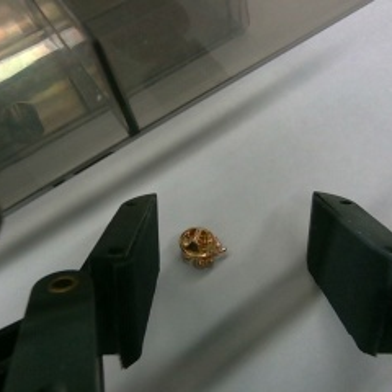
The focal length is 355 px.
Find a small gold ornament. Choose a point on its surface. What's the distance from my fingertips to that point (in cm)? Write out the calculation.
Where the fingertips would meet: at (237, 216), depth ≈ 11.2 cm
Small gold ornament: at (201, 245), depth ≈ 11.1 cm
Forward = object depth − fingertip depth = 11.1 − 11.2 = -0.1 cm
Right of the fingertips ≈ -1.1 cm
Down from the fingertips ≈ 0.9 cm
Total distance = √(forward² + right² + down²) = √((-0.1)² + (-1.1)² + 0.9²) = 1.4 cm
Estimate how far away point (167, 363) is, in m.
0.10
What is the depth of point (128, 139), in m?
0.14
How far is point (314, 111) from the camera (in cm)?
13.9
